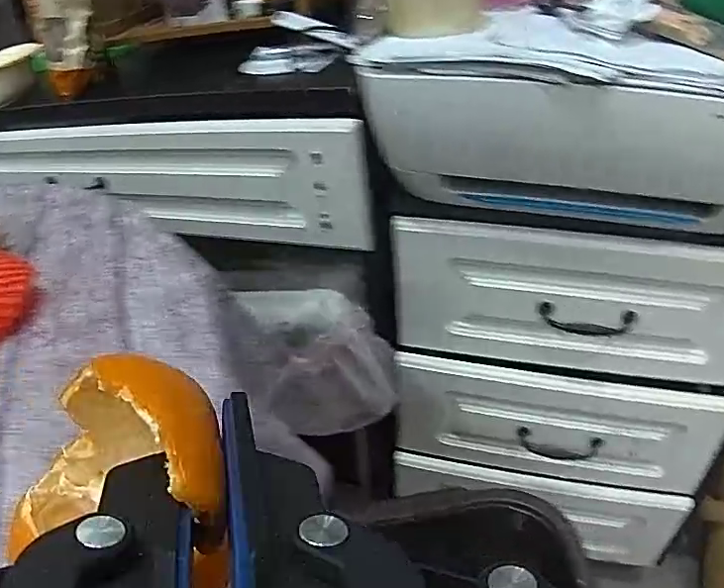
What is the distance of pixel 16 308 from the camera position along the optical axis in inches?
14.00

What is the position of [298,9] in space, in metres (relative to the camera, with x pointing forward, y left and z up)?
(0.697, 0.065, 0.351)

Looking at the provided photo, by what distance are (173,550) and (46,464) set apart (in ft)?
0.779

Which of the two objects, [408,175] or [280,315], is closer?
[408,175]

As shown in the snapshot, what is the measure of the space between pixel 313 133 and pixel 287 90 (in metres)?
0.054

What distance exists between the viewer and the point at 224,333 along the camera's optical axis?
35.3cm

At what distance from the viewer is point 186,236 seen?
32.12 inches

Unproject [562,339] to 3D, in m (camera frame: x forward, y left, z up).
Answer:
(0.666, -0.229, -0.051)

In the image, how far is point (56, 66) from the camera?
707 millimetres

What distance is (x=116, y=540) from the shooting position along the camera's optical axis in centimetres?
7.3

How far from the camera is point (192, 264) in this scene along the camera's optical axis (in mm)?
410

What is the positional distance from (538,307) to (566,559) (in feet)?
1.036

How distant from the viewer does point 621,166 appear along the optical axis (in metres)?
0.499

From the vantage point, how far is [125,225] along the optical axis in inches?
18.50

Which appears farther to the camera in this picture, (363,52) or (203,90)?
(203,90)

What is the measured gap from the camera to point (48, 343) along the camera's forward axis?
35.0cm

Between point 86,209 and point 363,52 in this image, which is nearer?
point 86,209

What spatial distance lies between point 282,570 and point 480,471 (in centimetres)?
78.6

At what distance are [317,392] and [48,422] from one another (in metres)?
0.498

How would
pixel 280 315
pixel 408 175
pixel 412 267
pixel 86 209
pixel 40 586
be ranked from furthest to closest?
pixel 280 315 > pixel 412 267 > pixel 408 175 > pixel 86 209 > pixel 40 586

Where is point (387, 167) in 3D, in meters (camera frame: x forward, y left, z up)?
(0.636, -0.030, 0.131)

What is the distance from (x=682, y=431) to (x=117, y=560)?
0.746 m

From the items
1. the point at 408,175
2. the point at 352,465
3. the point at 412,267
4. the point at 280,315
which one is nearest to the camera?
the point at 408,175
